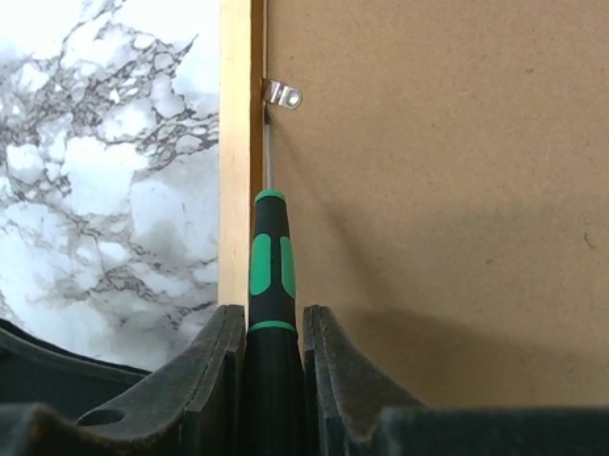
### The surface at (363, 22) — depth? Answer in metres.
about 0.177 metres

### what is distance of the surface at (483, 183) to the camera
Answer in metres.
about 0.154 metres

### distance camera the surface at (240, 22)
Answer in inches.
about 7.7 inches

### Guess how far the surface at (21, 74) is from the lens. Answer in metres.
about 0.305 metres

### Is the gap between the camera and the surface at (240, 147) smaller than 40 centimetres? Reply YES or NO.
YES

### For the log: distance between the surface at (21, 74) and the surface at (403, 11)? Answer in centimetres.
about 24.1 centimetres

